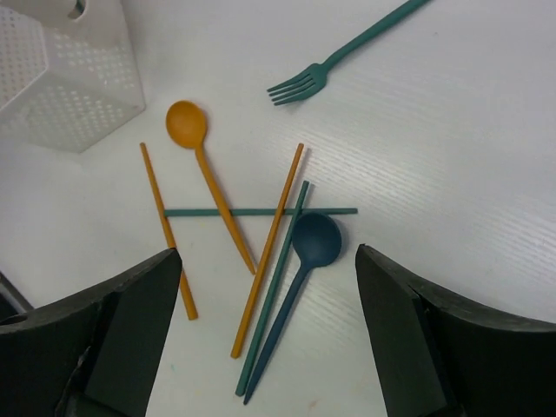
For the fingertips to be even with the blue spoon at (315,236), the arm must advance 6.9cm.
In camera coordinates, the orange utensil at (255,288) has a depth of 28.0cm.
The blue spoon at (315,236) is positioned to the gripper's right.
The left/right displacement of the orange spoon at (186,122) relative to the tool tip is 8.0cm left.
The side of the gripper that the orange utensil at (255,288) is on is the left.
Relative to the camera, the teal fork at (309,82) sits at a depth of 27.6cm.
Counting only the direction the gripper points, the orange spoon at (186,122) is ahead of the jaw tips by 18.6cm.
